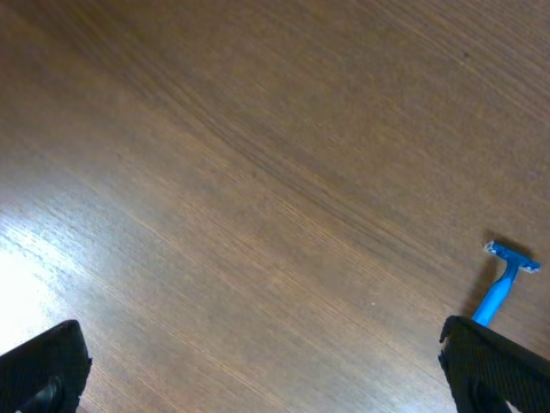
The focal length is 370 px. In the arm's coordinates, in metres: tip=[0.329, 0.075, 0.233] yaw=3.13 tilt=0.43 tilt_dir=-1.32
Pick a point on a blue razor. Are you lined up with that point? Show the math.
Blue razor: at (518, 262)
Where the gripper would land: (300, 234)
Error right in the picture ≈ 0.182 m
Error up in the picture ≈ -0.018 m
Picture right, in the arm's axes = (cos(yaw), sin(yaw)) = (cos(3.13), sin(3.13)) = (-1.000, 0.012)
Picture up, in the arm's axes = (-sin(yaw), cos(yaw)) = (-0.012, -1.000)
Move = error right × picture right + error up × picture up = 0.182 × (-1.000, 0.012) + (-0.018) × (-0.012, -1.000) = (-0.182, 0.020) m
Target = tip + move = (0.329, 0.075) + (-0.182, 0.020) = (0.147, 0.095) m
Distance to move = √((-0.182)² + 0.020²) = 0.183 m
Lined up (within 0.02 m)? 0.183 ≥ 0.02, so no
